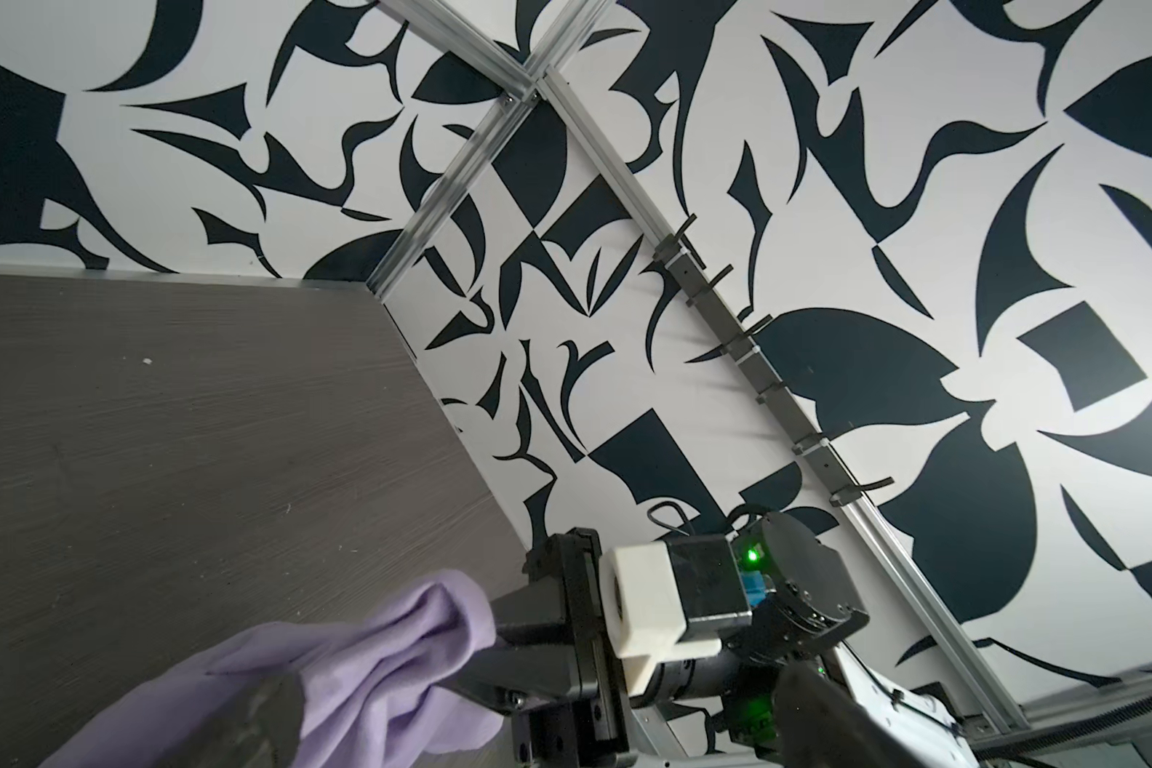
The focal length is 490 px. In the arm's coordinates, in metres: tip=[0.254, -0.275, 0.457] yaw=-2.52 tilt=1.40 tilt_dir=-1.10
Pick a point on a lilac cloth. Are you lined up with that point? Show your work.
Lilac cloth: at (377, 716)
Spot straight below the gripper: below the picture
Error right in the picture ≈ 0.025 m
Error up in the picture ≈ 0.035 m
Picture right, in the arm's axes = (cos(yaw), sin(yaw)) = (cos(-2.52), sin(-2.52)) = (-0.813, -0.582)
Picture up, in the arm's axes = (-sin(yaw), cos(yaw)) = (0.582, -0.813)
Move = error right × picture right + error up × picture up = 0.025 × (-0.813, -0.582) + 0.035 × (0.582, -0.813) = (0.000, -0.043) m
Goal = tip + move = (0.254, -0.275) + (0.000, -0.043) = (0.254, -0.318) m
Distance to move = √(0.000² + (-0.043)²) = 0.043 m
Lined up (within 0.02 m)? 0.043 ≥ 0.02, so no
